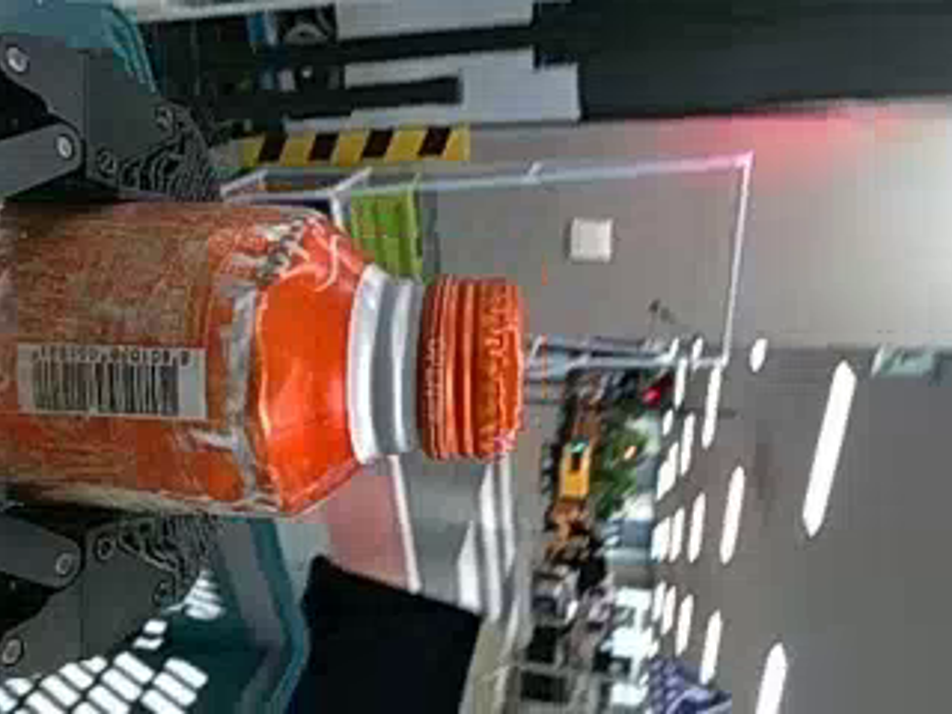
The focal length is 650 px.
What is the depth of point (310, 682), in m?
2.205
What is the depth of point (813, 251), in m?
1.905
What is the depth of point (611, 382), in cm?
736.8
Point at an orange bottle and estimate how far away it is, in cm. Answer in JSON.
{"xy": [179, 364], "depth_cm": 12.2}
